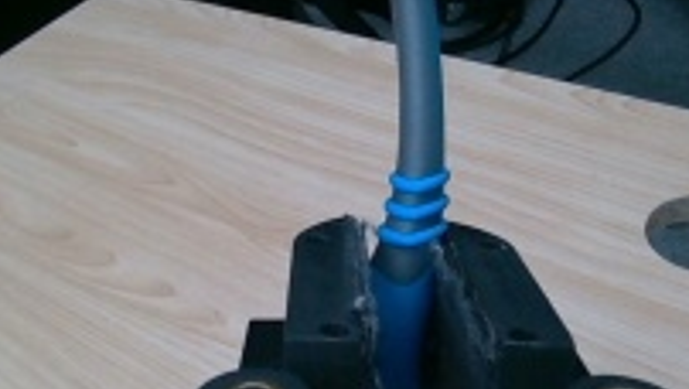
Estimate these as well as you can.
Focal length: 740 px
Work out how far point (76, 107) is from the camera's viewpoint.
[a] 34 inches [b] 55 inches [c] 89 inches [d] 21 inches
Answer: [d] 21 inches
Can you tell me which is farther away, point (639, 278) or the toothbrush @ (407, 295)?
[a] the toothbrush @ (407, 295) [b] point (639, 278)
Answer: [b] point (639, 278)
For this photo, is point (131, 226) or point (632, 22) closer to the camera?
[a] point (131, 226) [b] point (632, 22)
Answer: [a] point (131, 226)
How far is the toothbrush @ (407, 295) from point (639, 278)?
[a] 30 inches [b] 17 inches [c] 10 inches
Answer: [c] 10 inches
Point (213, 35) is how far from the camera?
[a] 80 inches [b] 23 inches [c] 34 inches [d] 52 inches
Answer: [b] 23 inches
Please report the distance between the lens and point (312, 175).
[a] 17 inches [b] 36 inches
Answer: [a] 17 inches
